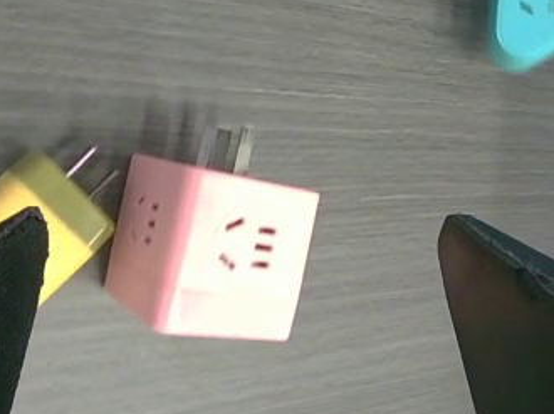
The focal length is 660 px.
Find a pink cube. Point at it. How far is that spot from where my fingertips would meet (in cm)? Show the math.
Where the fingertips would meet: at (248, 223), depth ≈ 14.9 cm
Pink cube: at (212, 243), depth ≈ 23.1 cm
Forward = object depth - fingertip depth = 23.1 - 14.9 = 8.2 cm
Right of the fingertips ≈ -1.5 cm
Down from the fingertips ≈ 1.7 cm
Total distance = √(forward² + right² + down²) = √(8.2² + (-1.5)² + 1.7²) = 8.5 cm
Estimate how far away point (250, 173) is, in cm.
30.7
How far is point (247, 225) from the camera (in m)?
0.238
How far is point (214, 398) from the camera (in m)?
0.304
